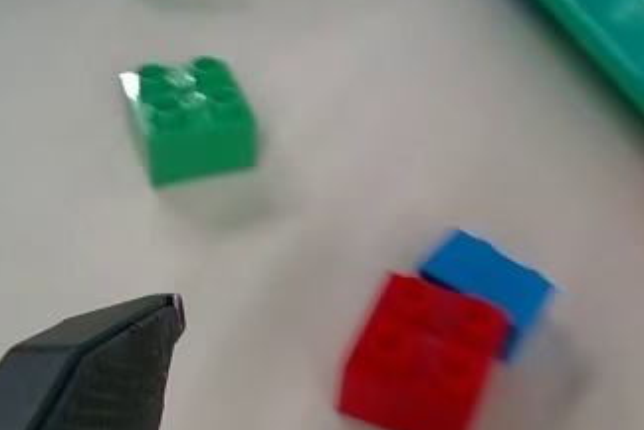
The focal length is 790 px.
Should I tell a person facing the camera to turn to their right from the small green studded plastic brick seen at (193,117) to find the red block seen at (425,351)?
no

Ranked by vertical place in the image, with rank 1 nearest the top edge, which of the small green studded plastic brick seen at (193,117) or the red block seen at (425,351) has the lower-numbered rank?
the small green studded plastic brick

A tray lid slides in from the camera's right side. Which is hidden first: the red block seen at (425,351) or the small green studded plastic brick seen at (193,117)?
the red block

